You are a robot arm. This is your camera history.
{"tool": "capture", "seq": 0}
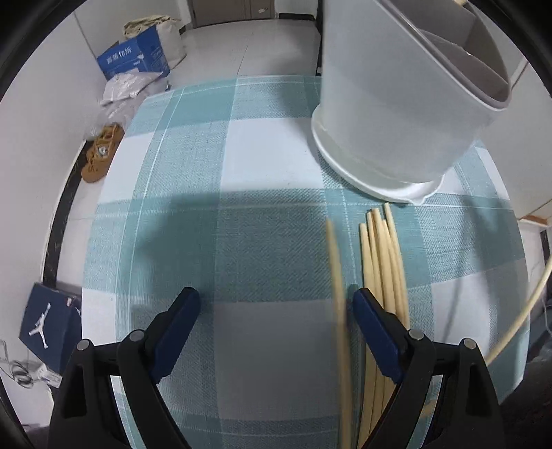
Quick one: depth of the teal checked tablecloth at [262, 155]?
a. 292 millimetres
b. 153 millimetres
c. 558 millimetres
b

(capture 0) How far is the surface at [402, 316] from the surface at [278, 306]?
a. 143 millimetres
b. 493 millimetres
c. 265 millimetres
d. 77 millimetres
d

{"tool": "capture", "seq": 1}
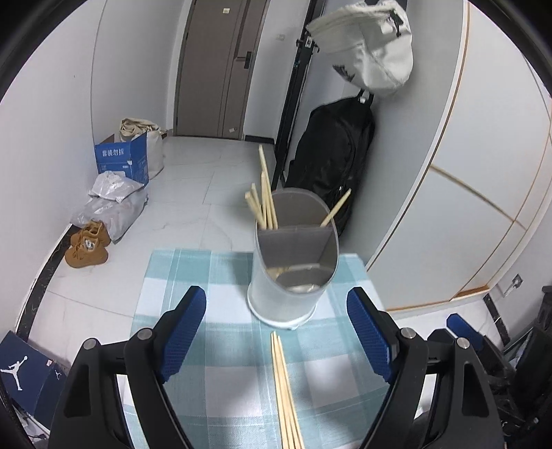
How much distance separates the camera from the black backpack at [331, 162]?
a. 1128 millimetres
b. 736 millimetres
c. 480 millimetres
c

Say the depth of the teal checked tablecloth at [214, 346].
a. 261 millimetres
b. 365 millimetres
a

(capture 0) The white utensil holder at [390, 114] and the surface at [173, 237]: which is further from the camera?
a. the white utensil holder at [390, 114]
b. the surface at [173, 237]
b

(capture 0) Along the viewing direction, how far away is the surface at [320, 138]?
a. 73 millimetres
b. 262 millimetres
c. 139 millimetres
c

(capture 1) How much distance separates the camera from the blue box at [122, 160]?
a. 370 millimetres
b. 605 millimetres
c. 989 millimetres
c

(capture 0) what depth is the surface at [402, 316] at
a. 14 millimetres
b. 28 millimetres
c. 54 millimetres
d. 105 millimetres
d

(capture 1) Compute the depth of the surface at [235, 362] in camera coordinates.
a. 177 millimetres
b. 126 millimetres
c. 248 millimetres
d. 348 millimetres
c

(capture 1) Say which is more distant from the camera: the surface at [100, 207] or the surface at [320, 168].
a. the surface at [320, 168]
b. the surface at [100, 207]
b

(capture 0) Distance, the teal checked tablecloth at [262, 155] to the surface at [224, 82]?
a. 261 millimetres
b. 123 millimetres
b

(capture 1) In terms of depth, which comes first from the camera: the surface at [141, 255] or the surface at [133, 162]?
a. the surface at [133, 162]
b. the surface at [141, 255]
b

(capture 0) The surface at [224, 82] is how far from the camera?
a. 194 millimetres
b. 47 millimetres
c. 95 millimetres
a

